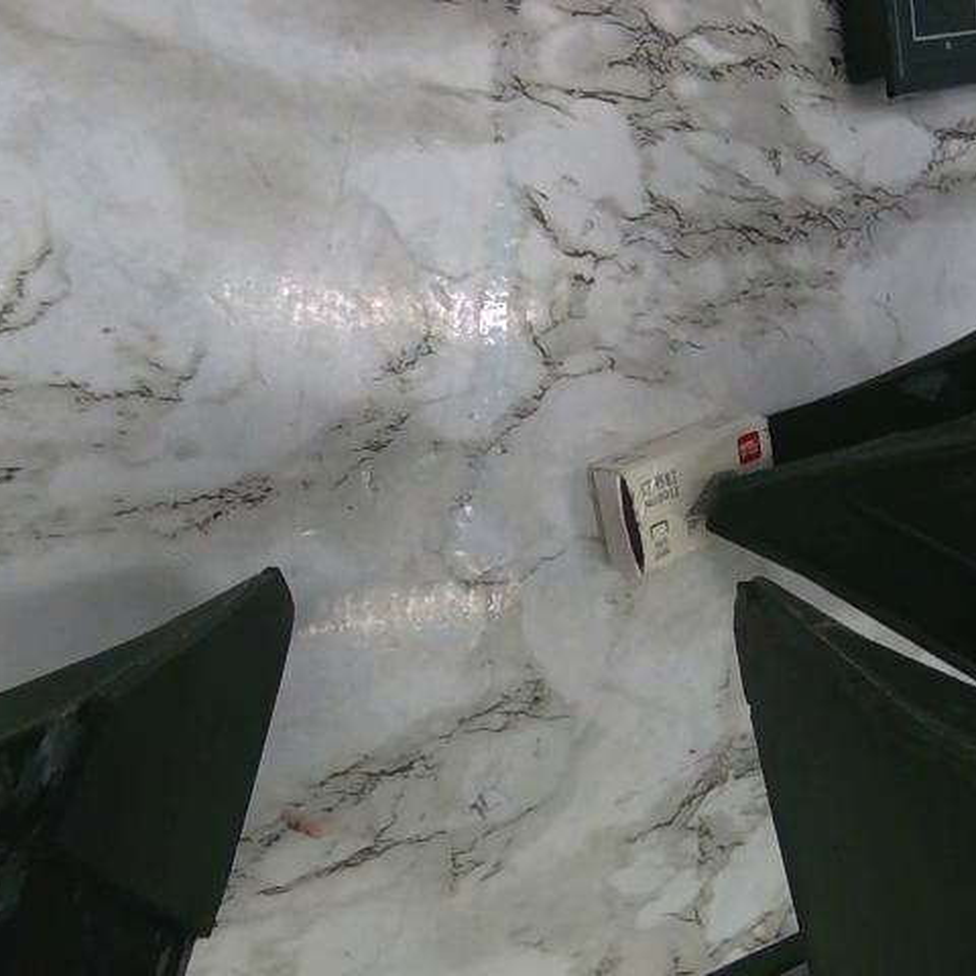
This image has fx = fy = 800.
### How far left/right must the TCP travel to sit in line with the chessboard located at (924, 45), in centimetres?
12.6 cm right

### How far is it, along the gripper's heading, from the fingertips to the chessboard located at (924, 45), in centimetres?
18.5 cm

